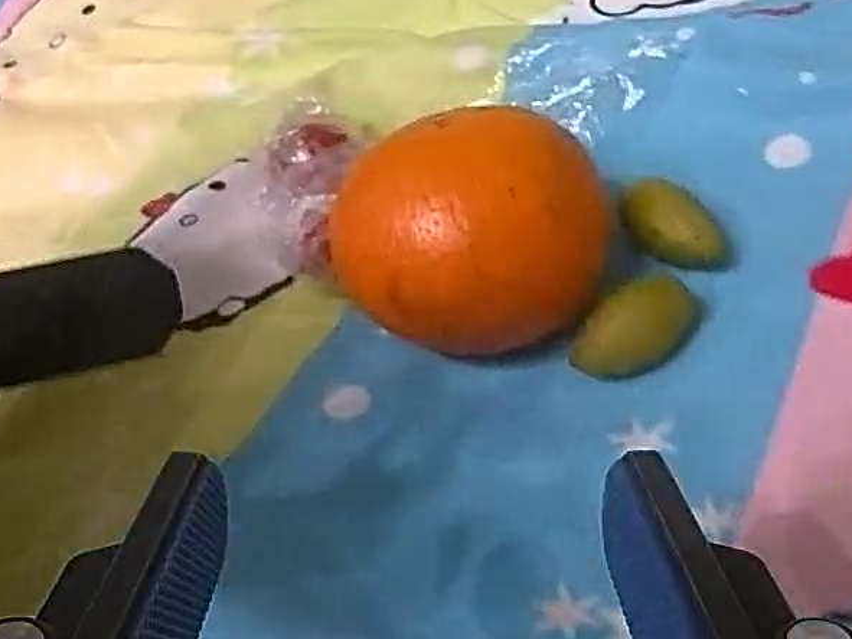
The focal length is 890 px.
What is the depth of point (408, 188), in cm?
19.6
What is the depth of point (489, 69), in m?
0.294
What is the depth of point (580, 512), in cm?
17.8
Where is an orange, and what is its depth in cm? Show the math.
Position in the image: (469, 227)
Edges: (329, 231), (610, 231)
Apparent size = 610 - 329 = 281 px
True size ≈ 6.4 cm
Distance from the camera = focal length * true size / apparent size = 890 * 6.4 / 281 = 20.3 cm
